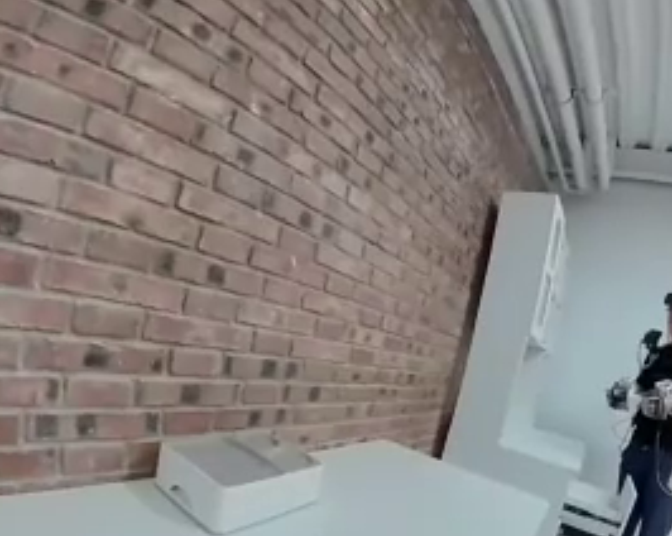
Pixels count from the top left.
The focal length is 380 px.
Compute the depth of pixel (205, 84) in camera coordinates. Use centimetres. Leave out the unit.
69.2

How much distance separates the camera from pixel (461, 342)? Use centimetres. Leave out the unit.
176.0

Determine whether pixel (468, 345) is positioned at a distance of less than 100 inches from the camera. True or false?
True.

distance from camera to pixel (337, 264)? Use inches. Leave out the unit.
39.6

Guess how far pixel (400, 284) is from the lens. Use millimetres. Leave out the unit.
1262

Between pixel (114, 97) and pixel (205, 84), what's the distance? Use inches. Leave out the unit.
6.8

